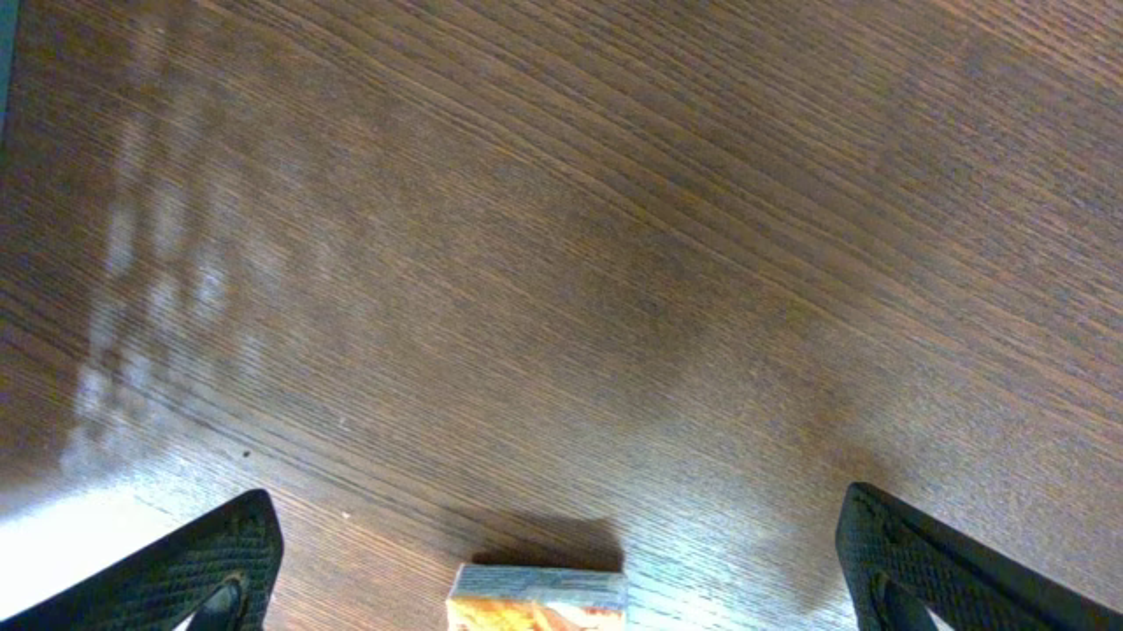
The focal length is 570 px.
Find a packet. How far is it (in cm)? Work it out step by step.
Location: (534, 602)
Edges: (448, 597), (627, 597)
Size in the image = 627 − 448 = 179 px
Real size ≈ 7.4 cm
Depth = focal length × real size ÷ size in the image = 570 × 7.4 ÷ 179 = 23.6 cm
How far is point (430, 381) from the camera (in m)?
0.24
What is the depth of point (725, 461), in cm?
23.4
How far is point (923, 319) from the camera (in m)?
0.21
